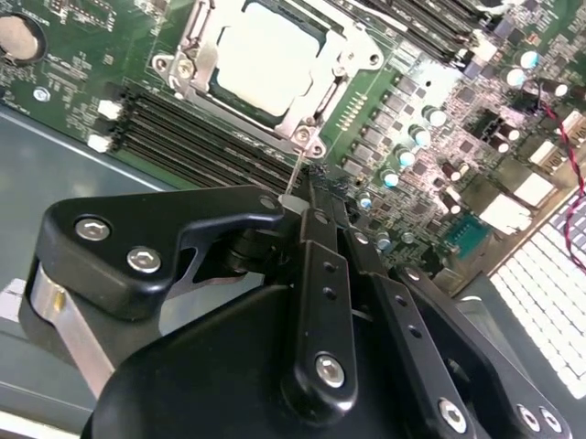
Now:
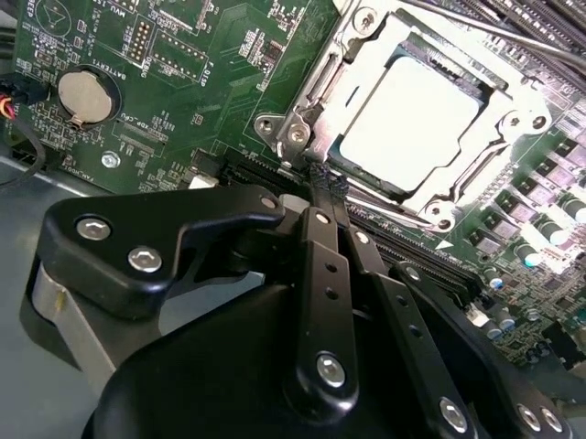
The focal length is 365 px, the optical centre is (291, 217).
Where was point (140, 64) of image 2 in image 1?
[59, 13]
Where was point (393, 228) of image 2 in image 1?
[276, 155]
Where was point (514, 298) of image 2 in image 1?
[390, 222]
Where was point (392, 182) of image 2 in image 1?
[263, 109]
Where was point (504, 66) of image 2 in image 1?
[337, 13]
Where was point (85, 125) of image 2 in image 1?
[17, 61]
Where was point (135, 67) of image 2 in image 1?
[55, 15]
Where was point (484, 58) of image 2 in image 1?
[321, 7]
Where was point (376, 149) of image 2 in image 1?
[245, 80]
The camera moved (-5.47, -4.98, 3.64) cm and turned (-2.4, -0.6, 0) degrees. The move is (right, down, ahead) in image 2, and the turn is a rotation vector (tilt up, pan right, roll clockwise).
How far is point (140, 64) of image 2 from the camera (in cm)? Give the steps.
In image 1: (59, 13)
Lens distortion: small
Without the rotation = (59, 13) rotated by (2.4, 0.6, 0) degrees = (59, -6)
Disparity in x = 59 - 140 = -81 px
Pixels from centre = 59 - 291 = -232 px
Depth = (focal length · move right - pixels from centre · move ahead) / disparity = (365 · (-5.47) - (-232) · 3.64) / (-81) = (-1996.55 - (-844.48)) / (-81) = -1152.07 / (-81) = 14.2 cm
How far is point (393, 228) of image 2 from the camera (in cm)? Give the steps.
In image 1: (276, 155)
Lens distortion: small
Without the rotation = (276, 155) rotated by (2.4, 0.6, 0) degrees = (280, 139)
Disparity in x = 280 - 393 = -113 px
Pixels from centre = 280 - 291 = -11 px
Depth = (focal length · move right - pixels from centre · move ahead) / disparity = (365 · (-5.47) - (-11) · 3.64) / (-113) = (-1996.55 - (-40.04)) / (-113) = -1956.51 / (-113) = 17.3 cm
